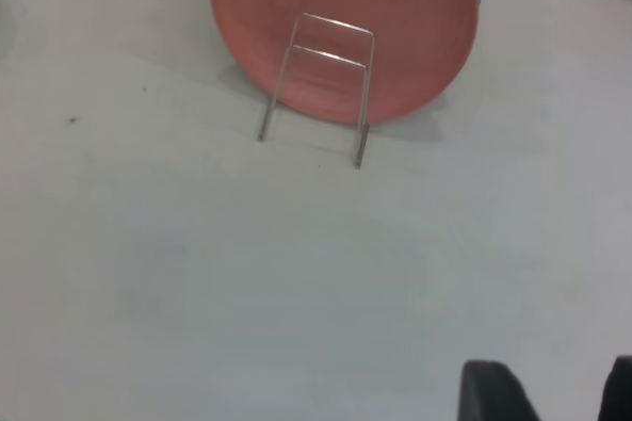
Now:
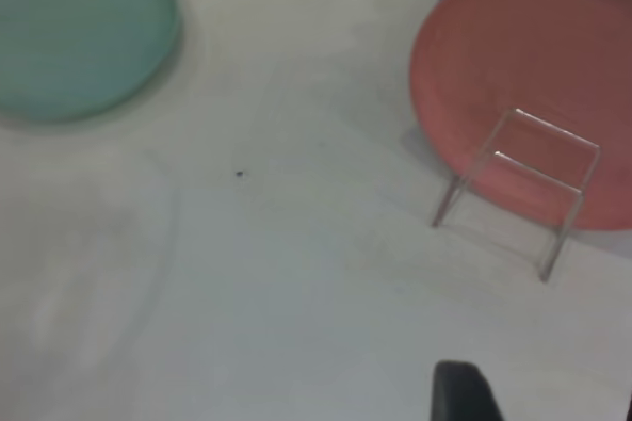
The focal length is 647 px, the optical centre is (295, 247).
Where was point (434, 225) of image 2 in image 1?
[260, 139]
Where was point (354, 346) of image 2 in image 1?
[210, 246]
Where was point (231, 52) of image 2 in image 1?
[44, 23]
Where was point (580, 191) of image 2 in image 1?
[370, 88]
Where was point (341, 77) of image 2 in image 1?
[153, 33]
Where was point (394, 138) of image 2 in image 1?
[212, 76]
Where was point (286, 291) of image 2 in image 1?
[138, 213]
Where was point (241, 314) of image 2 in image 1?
[99, 239]
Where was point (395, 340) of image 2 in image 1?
[245, 234]
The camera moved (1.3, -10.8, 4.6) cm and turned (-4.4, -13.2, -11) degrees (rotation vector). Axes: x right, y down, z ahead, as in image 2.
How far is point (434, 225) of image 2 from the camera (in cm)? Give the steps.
Match in image 1: (260, 139)
Lens distortion: small
With the camera's turn undone = (260, 139) rotated by (4.4, 13.2, 11) degrees = (437, 95)
Shift in y = 95 - 225 = -130 px
Pixels from centre = 95 - 247 = -152 px
Depth = (focal length * move down - pixels from centre * move ahead) / shift = (647 * (-10.8) - (-152) * 4.6) / (-130) = (-6987.6 - (-699.2)) / (-130) = -6288.4 / (-130) = 48.4 cm
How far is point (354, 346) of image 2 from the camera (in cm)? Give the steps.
Match in image 1: (210, 246)
Lens distortion: small
With the camera's turn undone = (210, 246) rotated by (4.4, 13.2, 11) degrees = (365, 194)
Shift in y = 194 - 346 = -152 px
Pixels from centre = 194 - 247 = -53 px
Depth = (focal length * move down - pixels from centre * move ahead) / shift = (647 * (-10.8) - (-53) * 4.6) / (-152) = (-6987.6 - (-243.8)) / (-152) = -6743.8 / (-152) = 44.4 cm
